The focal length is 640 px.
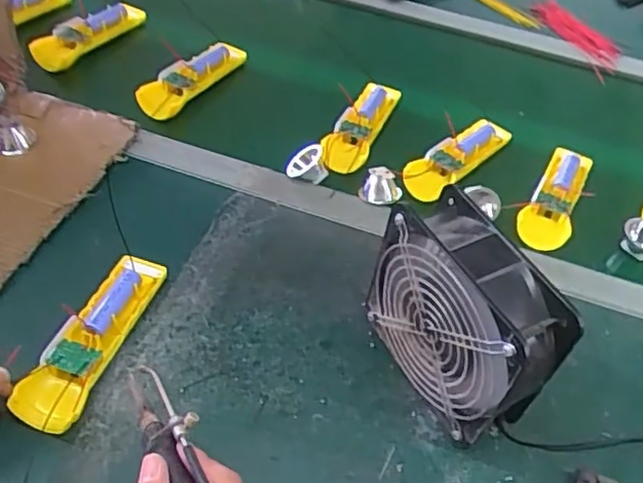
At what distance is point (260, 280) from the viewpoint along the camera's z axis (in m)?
0.59

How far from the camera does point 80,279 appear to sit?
557mm

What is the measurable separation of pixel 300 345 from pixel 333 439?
8.7 cm

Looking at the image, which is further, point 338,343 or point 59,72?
point 59,72

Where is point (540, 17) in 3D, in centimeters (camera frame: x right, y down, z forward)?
(34.1, -34.7, 98.7)

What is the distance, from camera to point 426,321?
1.556ft

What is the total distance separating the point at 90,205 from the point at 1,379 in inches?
8.96

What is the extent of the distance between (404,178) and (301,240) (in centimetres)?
13.2

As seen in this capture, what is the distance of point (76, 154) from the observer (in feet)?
2.19

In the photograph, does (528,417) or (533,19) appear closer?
(528,417)

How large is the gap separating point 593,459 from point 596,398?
5.6 cm

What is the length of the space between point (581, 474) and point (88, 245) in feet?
1.50

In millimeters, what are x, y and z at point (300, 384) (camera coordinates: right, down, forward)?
(-17, 118, 522)

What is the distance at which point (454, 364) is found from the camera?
46.4 centimetres

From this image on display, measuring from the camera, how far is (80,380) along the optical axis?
0.49 metres

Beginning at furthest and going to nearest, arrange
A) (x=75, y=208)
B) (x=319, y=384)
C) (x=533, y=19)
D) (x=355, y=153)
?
(x=533, y=19) → (x=355, y=153) → (x=75, y=208) → (x=319, y=384)

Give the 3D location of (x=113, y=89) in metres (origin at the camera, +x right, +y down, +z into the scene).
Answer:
(-0.252, -0.183, 0.769)

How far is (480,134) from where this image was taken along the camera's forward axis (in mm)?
722

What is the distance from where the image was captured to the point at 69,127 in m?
0.70

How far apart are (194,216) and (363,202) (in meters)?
0.17

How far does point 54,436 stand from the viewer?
1.558 ft

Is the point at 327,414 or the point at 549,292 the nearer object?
the point at 549,292

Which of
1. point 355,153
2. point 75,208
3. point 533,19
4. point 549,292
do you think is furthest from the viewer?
point 533,19
